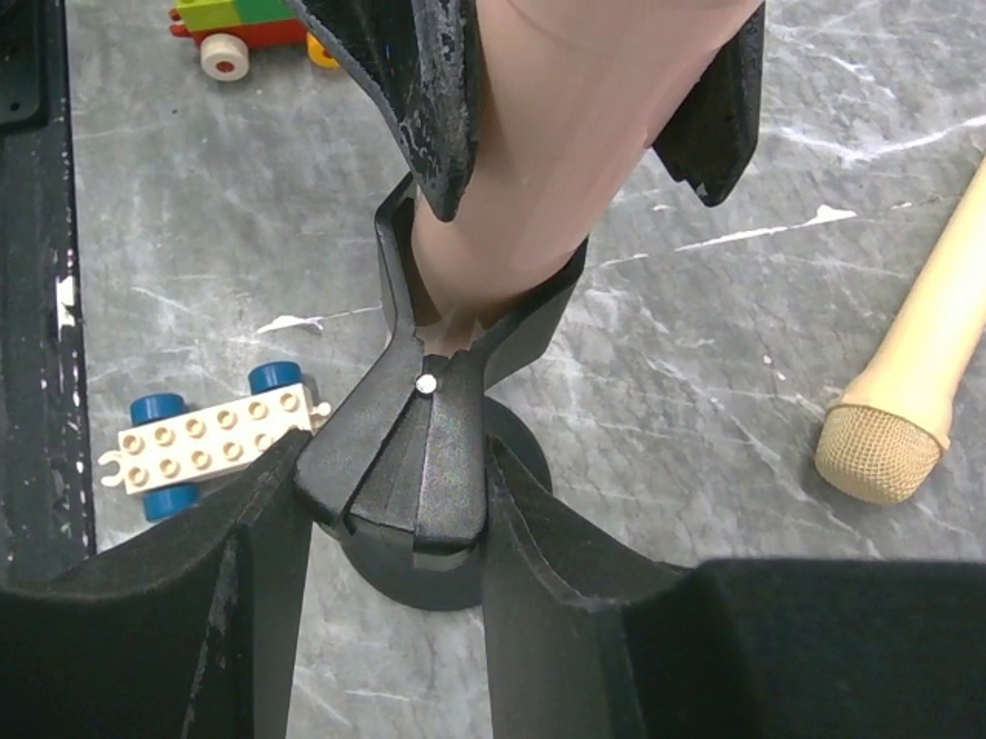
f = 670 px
**Question:** After a 6 cm push forward along its pointing axis, is the end effector still shy of the pale yellow microphone at x=942, y=339? (Y/N)
**Answer:** Y

**Question:** left or right for the pale yellow microphone at x=942, y=339
**Answer:** right

**Question:** Tell me the sideways distance I'd have to cover to line up with the black spring clip at x=433, y=385. (Unit: centimetres)
**Answer:** 0.8 right

